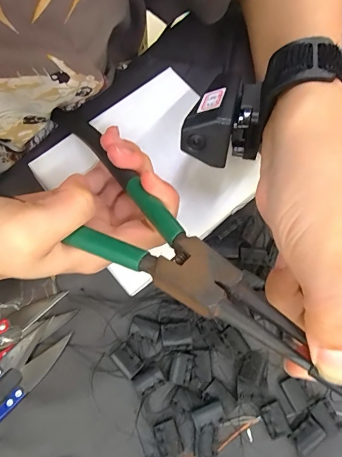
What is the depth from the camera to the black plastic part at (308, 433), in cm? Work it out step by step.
Edges: (296, 453), (322, 428)
Actual size across the view ≈ 2.2 cm
Apparent size = √((322 - 296)² + (453 - 428)²) = 36 px
Focal length ≈ 350 px
Depth = focal length · actual size / apparent size = 350 · 2.2 / 36 = 21.4 cm
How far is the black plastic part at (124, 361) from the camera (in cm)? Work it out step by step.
Edges: (115, 348), (138, 373)
Actual size across the view ≈ 2.1 cm
Apparent size = √((138 - 115)² + (373 - 348)²) = 34 px
Depth = focal length · actual size / apparent size = 350 · 2.1 / 34 = 21.6 cm
